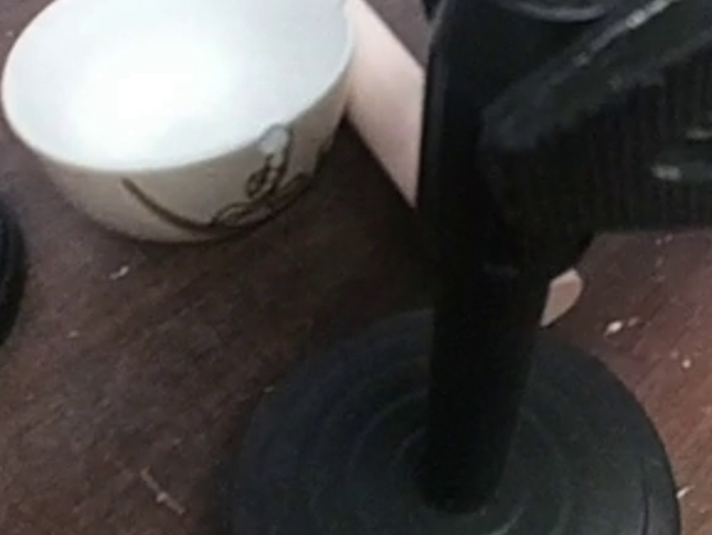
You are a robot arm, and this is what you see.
At what distance from the camera does the white bowl located at (178, 77) appear (centimeters)?
=> 30.6 cm
camera to the cream-pink microphone located at (375, 77) distance pls
(in centimeters)
=> 28.9 cm
What's the distance from my viewpoint to the spot at (57, 176) (centimeters)?
=> 23.5 cm
I'm wondering how far the cream-pink microphone located at (375, 77) is from the white bowl located at (178, 77). (in centimeters)
=> 7.7 cm
